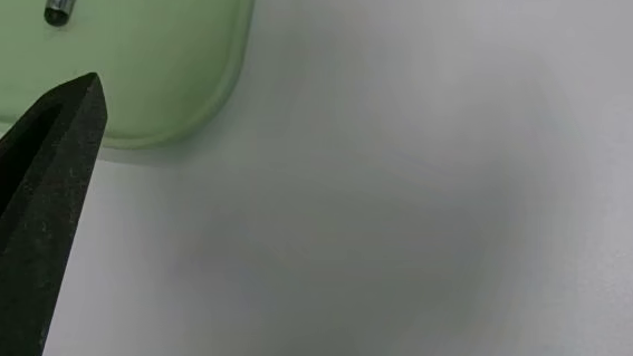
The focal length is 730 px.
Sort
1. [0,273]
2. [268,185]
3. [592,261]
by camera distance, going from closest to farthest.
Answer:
[0,273], [592,261], [268,185]

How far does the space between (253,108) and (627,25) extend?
0.122 m

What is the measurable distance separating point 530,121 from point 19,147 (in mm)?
166

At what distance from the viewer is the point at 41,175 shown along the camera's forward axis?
94 mm

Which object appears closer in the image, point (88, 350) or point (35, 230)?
point (35, 230)

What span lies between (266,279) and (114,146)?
0.066 meters

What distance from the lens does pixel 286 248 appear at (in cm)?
23.2

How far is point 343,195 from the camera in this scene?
0.758ft

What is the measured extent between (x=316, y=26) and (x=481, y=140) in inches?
2.62

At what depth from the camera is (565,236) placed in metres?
0.218

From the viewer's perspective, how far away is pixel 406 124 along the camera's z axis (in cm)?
23.1

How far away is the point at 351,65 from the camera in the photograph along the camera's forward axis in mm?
237

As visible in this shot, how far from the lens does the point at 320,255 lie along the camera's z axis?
229 mm

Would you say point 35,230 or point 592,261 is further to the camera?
point 592,261

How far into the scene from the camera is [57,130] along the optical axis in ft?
0.335

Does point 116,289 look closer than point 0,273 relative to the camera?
No

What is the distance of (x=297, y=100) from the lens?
23.8cm

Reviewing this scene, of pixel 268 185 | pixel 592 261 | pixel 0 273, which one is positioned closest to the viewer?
pixel 0 273

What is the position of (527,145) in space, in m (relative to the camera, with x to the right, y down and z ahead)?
(0.065, -0.010, 0.224)

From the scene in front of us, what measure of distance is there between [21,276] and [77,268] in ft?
0.534

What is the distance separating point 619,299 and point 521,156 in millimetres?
50

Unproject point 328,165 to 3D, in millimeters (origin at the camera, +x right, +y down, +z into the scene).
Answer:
(4, -4, 233)

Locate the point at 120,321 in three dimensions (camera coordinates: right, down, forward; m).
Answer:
(-0.063, 0.046, 0.237)
